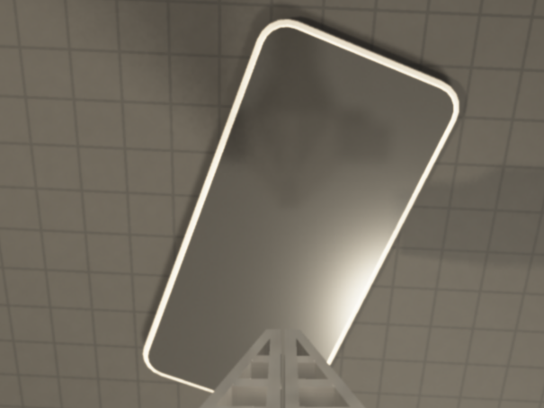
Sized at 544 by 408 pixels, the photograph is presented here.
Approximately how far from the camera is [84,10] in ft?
0.636

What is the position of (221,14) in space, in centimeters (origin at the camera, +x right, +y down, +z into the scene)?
(-1.7, -6.4, 19.3)

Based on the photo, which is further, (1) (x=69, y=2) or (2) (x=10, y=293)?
(2) (x=10, y=293)

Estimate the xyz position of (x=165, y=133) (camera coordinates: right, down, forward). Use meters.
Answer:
(-0.039, -0.026, 0.208)

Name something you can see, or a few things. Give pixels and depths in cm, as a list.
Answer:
- phone [298, 201]: 20.7 cm

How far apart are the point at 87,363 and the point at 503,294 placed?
0.575ft

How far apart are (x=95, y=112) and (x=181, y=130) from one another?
0.031m

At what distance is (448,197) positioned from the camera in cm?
21.3

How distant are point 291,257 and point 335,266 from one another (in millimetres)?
17

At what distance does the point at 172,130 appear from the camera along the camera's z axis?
0.682 ft

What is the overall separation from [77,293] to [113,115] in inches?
3.03

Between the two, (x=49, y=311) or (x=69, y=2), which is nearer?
(x=69, y=2)

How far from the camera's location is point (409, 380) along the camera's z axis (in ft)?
0.799

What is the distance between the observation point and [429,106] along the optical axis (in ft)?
0.633

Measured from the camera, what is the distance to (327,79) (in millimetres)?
191

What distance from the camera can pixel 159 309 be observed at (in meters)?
0.227

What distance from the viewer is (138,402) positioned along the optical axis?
9.96 inches
